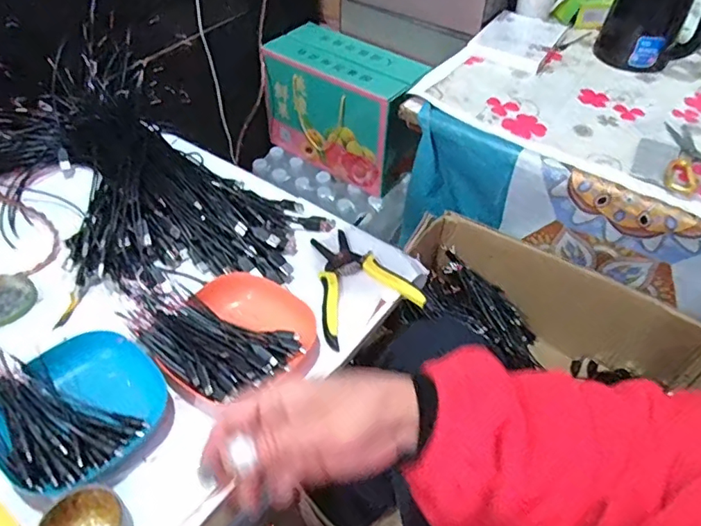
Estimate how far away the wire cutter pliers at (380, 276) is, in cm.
59.7
